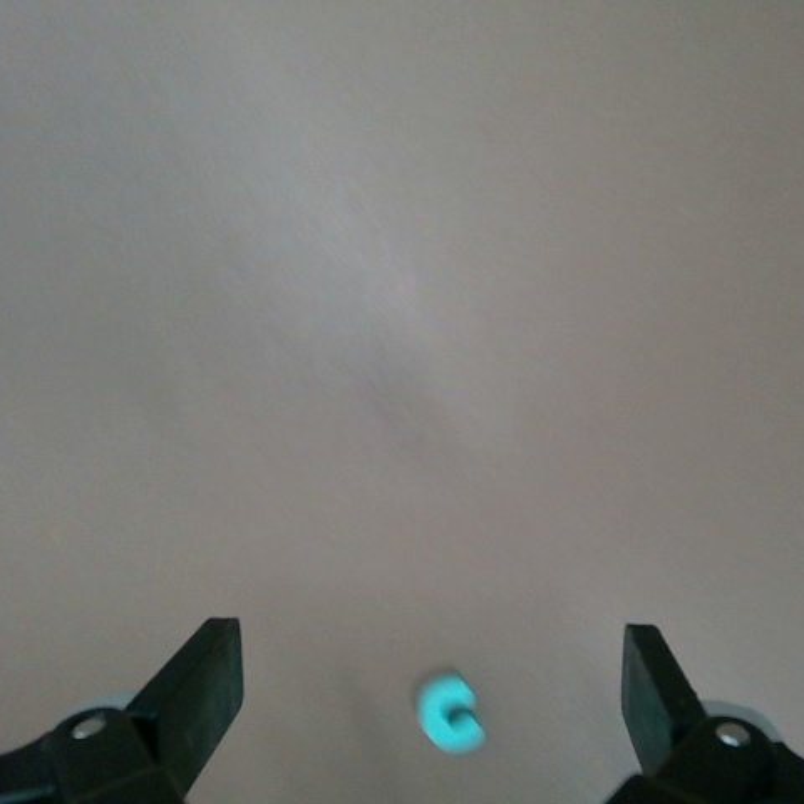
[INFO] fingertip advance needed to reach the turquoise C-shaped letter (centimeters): 9.1
